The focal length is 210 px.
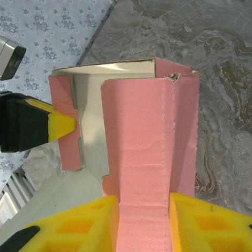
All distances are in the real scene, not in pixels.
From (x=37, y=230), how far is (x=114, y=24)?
723mm

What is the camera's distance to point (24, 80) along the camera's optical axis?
66.5cm

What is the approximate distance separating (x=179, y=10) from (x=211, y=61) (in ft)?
0.665

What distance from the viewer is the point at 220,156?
1.201ft

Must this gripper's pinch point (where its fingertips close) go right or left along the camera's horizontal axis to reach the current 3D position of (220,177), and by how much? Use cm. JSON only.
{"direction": "right", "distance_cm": 16.2}

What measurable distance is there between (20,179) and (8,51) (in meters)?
0.620

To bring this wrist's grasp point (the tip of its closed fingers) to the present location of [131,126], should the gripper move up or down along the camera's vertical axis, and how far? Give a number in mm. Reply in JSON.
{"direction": "up", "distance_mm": 35}

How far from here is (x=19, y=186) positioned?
71.2cm

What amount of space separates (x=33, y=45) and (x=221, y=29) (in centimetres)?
53.4

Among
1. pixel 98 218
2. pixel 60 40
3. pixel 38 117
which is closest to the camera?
pixel 98 218

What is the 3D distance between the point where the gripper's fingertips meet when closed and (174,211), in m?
0.018

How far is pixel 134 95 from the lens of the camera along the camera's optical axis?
0.089 meters

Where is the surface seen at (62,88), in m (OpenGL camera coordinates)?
(-0.077, 0.045, -0.255)

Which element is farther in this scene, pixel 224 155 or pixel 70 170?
pixel 224 155

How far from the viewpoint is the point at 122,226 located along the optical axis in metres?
0.101

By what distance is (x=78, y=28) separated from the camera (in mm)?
709

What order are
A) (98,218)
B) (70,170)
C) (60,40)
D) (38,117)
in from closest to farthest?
(98,218) → (38,117) → (70,170) → (60,40)

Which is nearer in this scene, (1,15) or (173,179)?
(173,179)

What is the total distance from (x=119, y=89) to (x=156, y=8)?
0.608 m

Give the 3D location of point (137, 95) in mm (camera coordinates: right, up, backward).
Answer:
(5, 13, -88)

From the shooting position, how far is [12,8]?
573 millimetres

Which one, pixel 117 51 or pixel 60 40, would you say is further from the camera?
pixel 60 40

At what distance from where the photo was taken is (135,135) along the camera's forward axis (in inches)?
3.63

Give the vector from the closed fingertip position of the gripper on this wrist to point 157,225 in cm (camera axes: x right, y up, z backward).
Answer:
(0.7, -1.2, -0.3)

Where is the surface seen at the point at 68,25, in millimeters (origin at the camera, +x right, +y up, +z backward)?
(-187, 328, -685)

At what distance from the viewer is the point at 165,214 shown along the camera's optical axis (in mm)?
94

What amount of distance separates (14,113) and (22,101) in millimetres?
16
